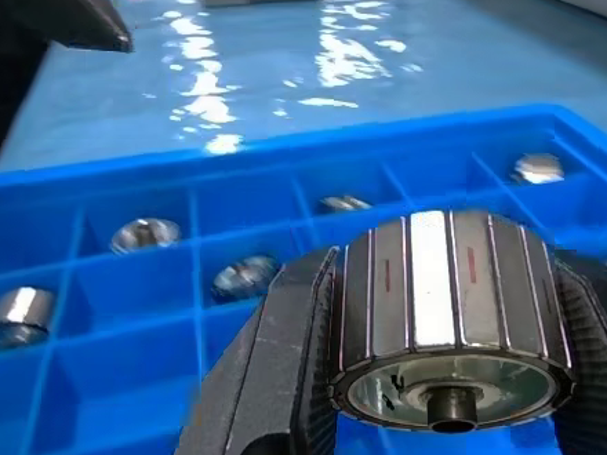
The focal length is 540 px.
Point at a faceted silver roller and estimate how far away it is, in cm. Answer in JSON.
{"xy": [450, 344], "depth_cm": 6.9}
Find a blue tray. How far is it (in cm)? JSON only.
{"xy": [57, 432], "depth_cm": 18.5}
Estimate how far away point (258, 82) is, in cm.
53.5
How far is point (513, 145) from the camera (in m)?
0.305
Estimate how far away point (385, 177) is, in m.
0.291
